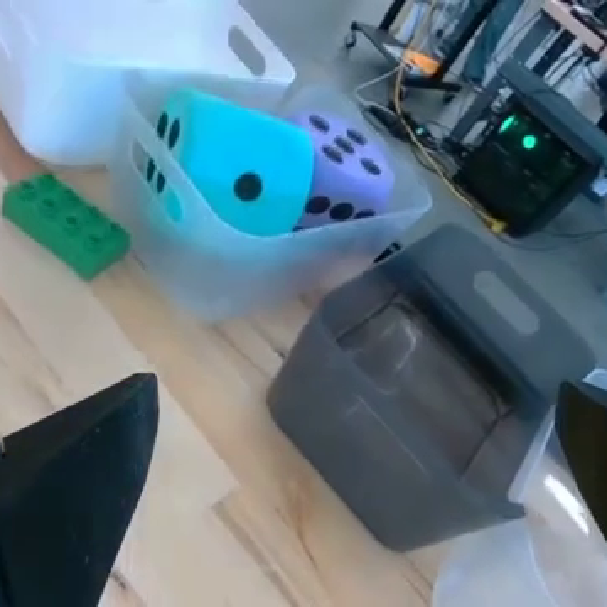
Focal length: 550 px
To be placed on the grey bin near (434, 356), does the green brick near (44, 208) have to go down or up in the frame?
down
In the frame, is the teal die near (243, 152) to the right or to the left of the green brick near (44, 208)?
right
Direction check: does moving the teal die to the white bin near (59, 49) mean going left or right in the image?
left
Can you confirm whether the green brick near (44, 208) is narrower than 3 in? Reply YES or NO.
YES
Toward the grey bin near (434, 356): must the teal die shift left or right in the frame?
right
With the green brick near (44, 208) as the fixed target, is the white bin near (59, 49) moved down or up in the image?
down
The grey bin near (434, 356) stays where it is. Does the teal die need to move up or down in the image to get there?
down
